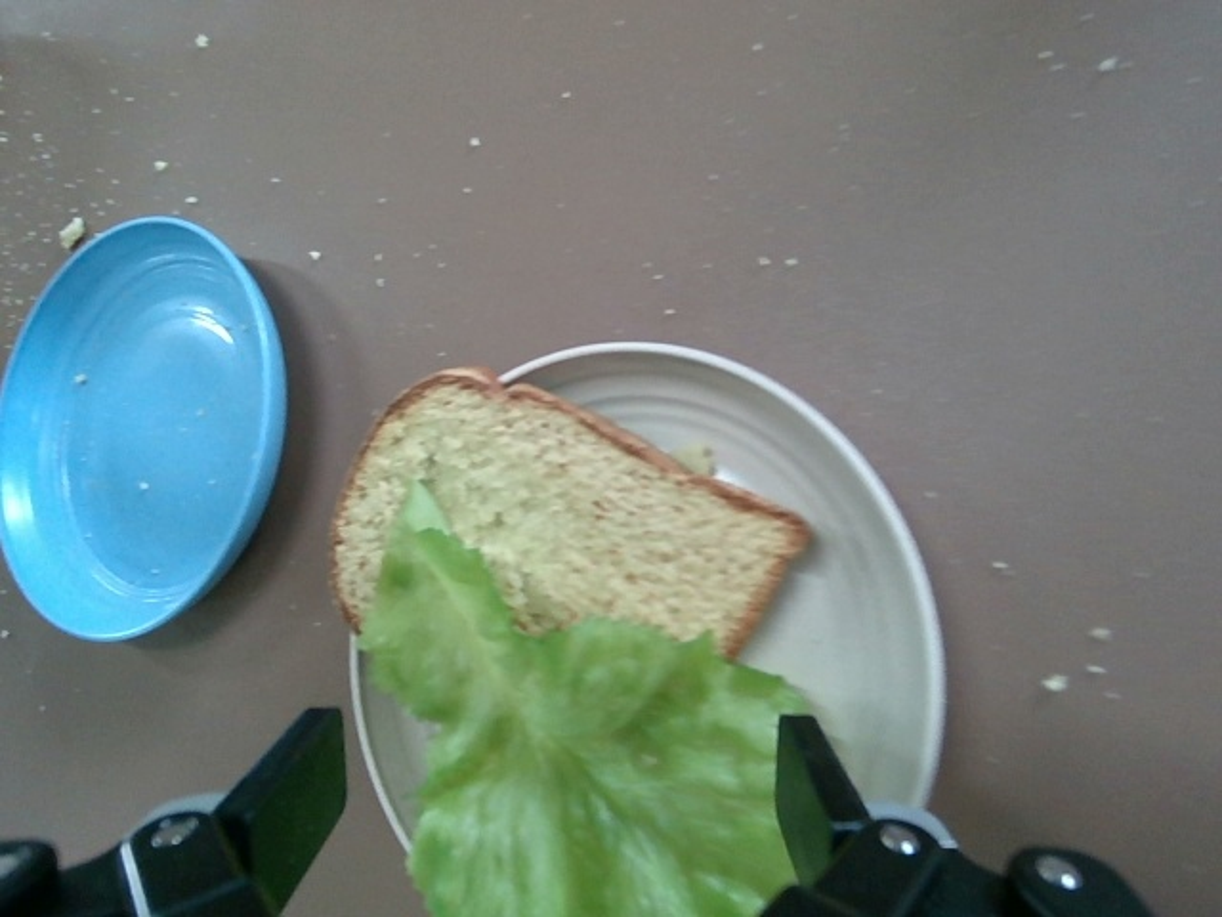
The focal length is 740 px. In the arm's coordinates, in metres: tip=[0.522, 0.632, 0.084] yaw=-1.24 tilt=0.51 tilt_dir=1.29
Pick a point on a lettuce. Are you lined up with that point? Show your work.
Lettuce: at (604, 749)
Going straight down, the gripper lands at: (628, 707)
Gap right in the picture: about -0.006 m
Gap up in the picture: about -0.011 m
Picture right, in the arm's axes = (cos(yaw), sin(yaw)) = (cos(-1.24), sin(-1.24)) = (0.325, -0.946)
Picture up, in the arm's axes = (-sin(yaw), cos(yaw)) = (0.946, 0.325)
Move = gap right * picture right + gap up * picture up = -0.006 * (0.325, -0.946) + (-0.011) * (0.946, 0.325) = (-0.012, 0.002) m
New position = tip + move = (0.522, 0.632) + (-0.012, 0.002) = (0.510, 0.634) m
Length of the move = sqrt((-0.012)^2 + 0.002^2) = 0.012 m
Lined up (within 0.02 m)? 0.012 < 0.02, so yes
